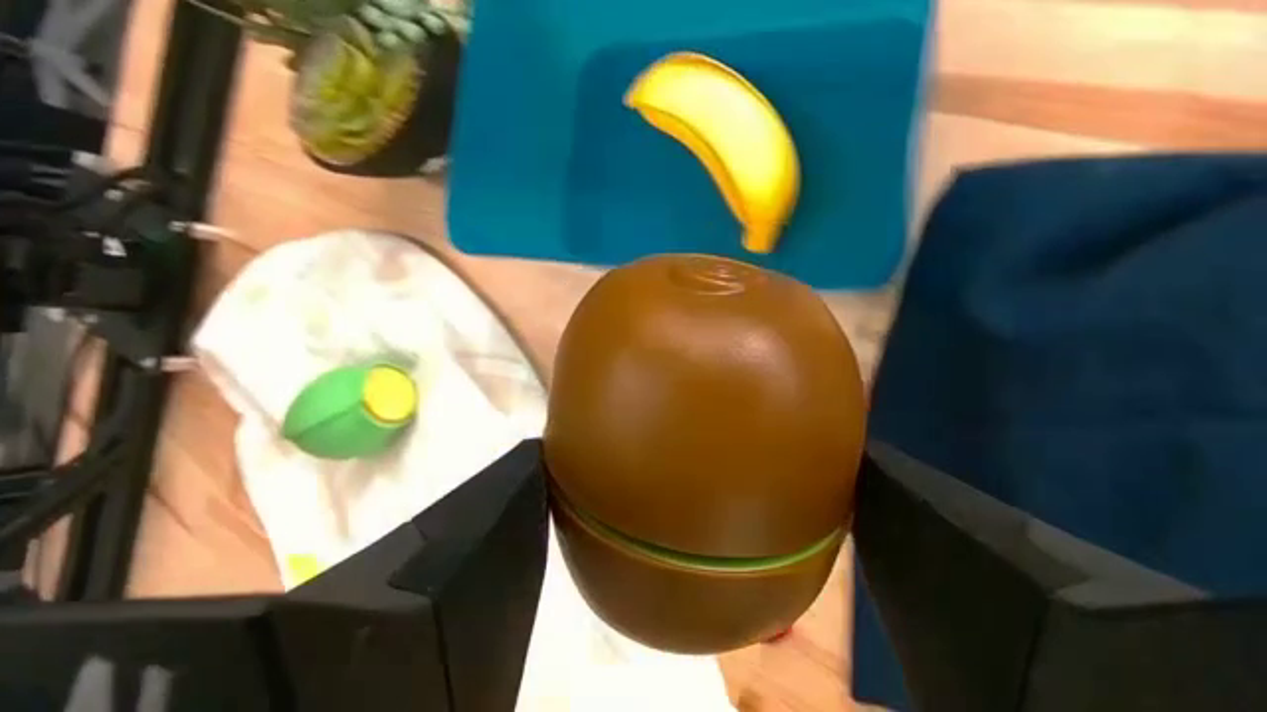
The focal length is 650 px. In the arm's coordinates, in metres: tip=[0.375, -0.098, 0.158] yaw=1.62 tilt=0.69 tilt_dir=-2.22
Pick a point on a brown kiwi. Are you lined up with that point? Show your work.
Brown kiwi: at (705, 475)
Where the gripper would land if lowered straight down: (708, 466)
Gap right in the image ~ 0.011 m
Gap up in the image ~ 0.001 m
Image right, in the arm's axes = (cos(yaw), sin(yaw)) = (cos(1.62), sin(1.62)) = (-0.049, 0.999)
Image up, in the arm's axes = (-sin(yaw), cos(yaw)) = (-0.999, -0.049)
Move = gap right * image right + gap up * image up = 0.011 * (-0.049, 0.999) + 0.001 * (-0.999, -0.049) = (-0.002, 0.011) m
Target = tip + move = (0.375, -0.098) + (-0.002, 0.011) = (0.373, -0.087) m
Length of the move = sqrt((-0.002)**2 + 0.011**2) = 0.011 m
Lined up (within 0.02 m)? 0.011 < 0.02, so yes
